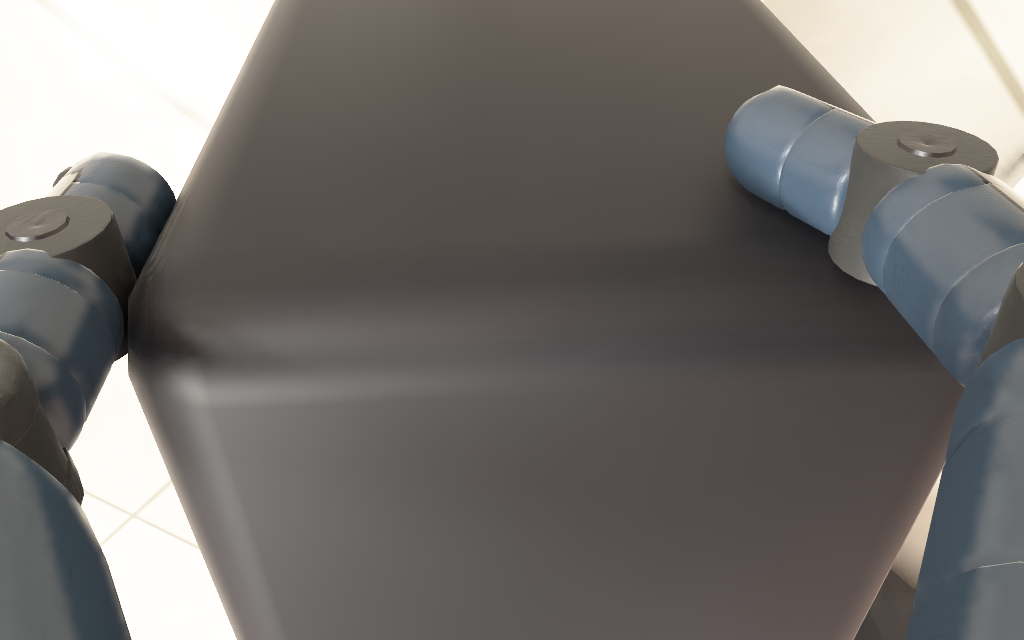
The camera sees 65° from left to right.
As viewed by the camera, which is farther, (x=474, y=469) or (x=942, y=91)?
(x=942, y=91)

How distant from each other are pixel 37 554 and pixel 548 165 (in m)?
0.09

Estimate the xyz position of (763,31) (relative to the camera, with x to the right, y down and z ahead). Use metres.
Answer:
(0.054, -0.062, 0.172)

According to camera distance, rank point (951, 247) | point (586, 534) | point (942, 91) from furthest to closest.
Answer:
point (942, 91) → point (586, 534) → point (951, 247)

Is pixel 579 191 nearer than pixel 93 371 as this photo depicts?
No

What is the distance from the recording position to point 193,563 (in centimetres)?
62.5

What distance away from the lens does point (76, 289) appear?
0.327ft

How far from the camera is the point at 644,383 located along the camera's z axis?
0.11 meters

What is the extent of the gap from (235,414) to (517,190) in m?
0.05

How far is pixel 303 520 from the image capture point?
0.397ft

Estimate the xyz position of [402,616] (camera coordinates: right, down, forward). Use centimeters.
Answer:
(-1.9, 5.2, 14.0)

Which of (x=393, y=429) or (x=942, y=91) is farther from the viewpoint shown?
(x=942, y=91)

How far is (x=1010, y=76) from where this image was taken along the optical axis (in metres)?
0.40

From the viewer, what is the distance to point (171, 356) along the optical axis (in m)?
0.10

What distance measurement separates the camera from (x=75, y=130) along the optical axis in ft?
1.33

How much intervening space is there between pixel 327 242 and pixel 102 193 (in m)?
0.04

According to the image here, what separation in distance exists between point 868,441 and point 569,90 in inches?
3.11

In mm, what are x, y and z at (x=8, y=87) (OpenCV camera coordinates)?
(-246, -114, 392)

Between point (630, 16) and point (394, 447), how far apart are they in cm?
11.6

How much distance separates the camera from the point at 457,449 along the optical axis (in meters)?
0.11

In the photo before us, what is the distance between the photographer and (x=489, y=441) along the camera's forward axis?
0.11m

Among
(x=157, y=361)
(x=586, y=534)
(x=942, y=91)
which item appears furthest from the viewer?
(x=942, y=91)

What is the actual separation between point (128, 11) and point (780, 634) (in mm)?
375
